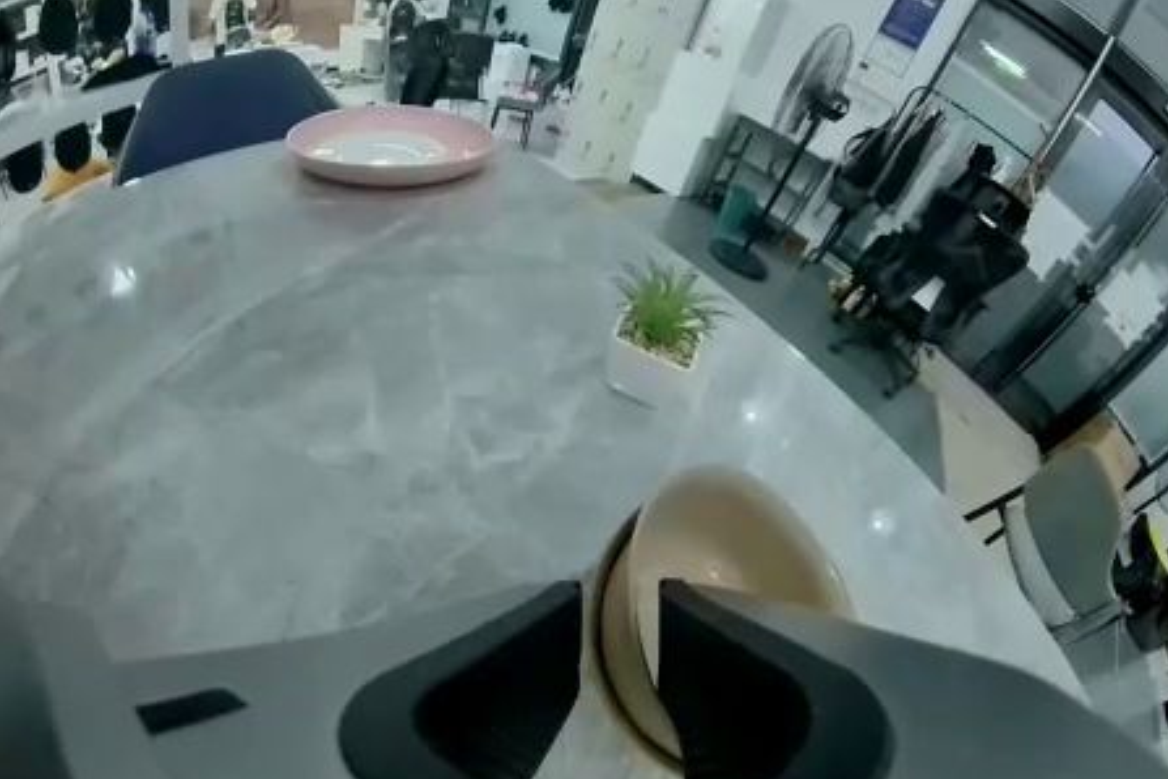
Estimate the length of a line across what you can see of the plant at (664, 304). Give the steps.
Physical size ≈ 5.5 cm
Endpoints: (637, 346), (688, 270)
Apparent size = √((688 − 637)² + (346 − 270)²) = 92 px
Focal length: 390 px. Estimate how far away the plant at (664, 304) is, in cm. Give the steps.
Depth = focal length × physical size / apparent size = 390 × 5.5 / 92 = 23.3 cm
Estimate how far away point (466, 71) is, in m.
2.809
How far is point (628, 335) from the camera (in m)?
0.239
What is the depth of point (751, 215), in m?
2.658
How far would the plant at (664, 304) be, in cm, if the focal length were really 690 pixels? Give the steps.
Depth = focal length × physical size / apparent size = 690 × 5.5 / 92 = 41.2 cm
